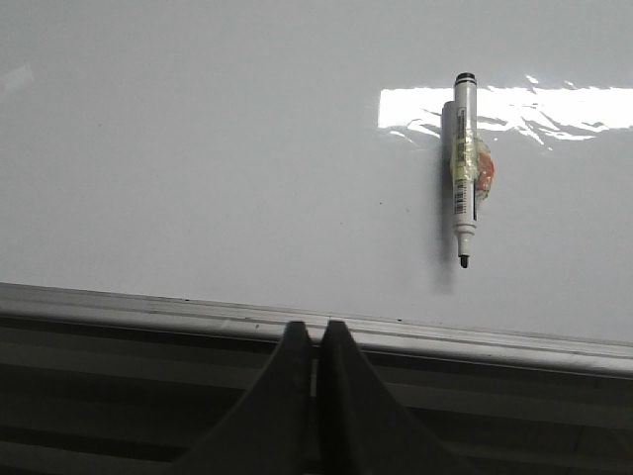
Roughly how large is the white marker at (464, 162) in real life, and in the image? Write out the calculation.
Actual size ≈ 13.5 cm
Edges: (464, 72), (464, 267)
Apparent size = 267 − 72 = 195 px
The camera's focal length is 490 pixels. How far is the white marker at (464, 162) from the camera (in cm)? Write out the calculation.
Depth = focal length × actual size ÷ apparent size = 490 × 13.5 ÷ 195 = 33.9 cm
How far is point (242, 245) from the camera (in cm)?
32.6
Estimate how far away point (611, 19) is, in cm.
38.0
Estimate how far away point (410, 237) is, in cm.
32.9
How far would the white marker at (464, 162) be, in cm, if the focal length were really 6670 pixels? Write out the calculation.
Depth = focal length × actual size ÷ apparent size = 6670 × 13.5 ÷ 195 = 461.8 cm
